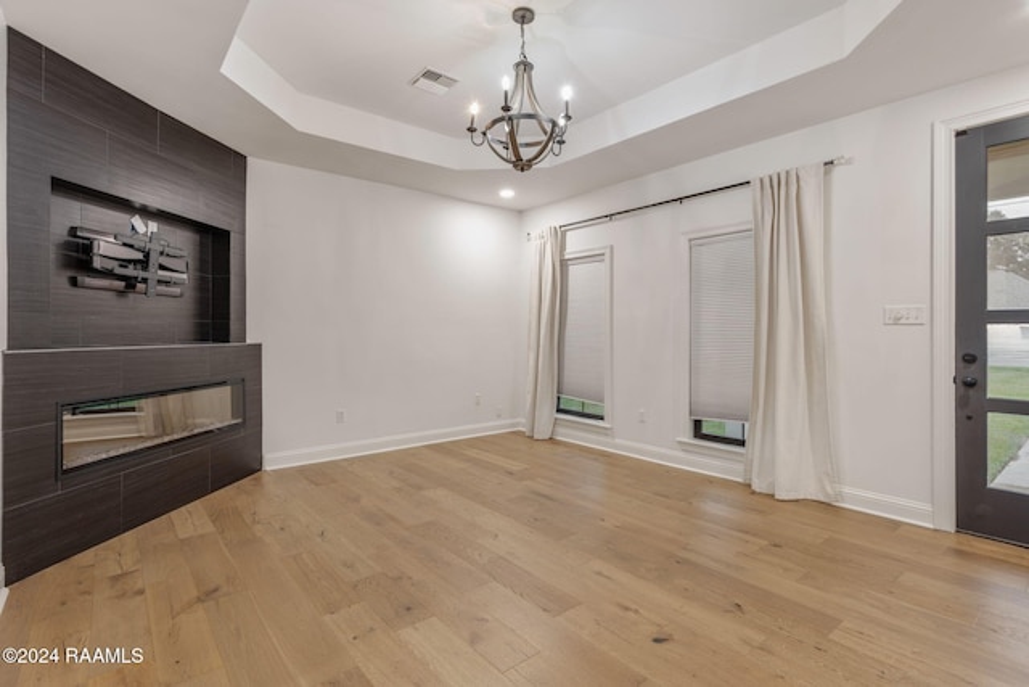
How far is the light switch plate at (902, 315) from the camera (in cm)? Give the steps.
Opposite edges: (882, 315), (927, 315)
Physical size: about 29.6 cm
Size in pixels = 927 - 882 = 45 px
Focal length: about 500 px
Distance from the camera = focal length * physical size / size in pixels = 500 * 29.6 / 45 = 328.9 cm
